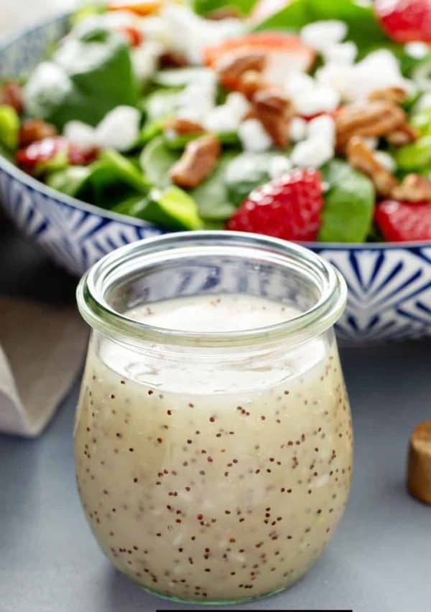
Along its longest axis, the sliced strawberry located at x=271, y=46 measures 4.2 cm.
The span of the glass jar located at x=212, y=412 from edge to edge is 7.6 cm.
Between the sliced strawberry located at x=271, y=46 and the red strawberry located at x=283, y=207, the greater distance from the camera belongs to the sliced strawberry.
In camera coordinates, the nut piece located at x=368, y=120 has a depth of 63.1 cm.
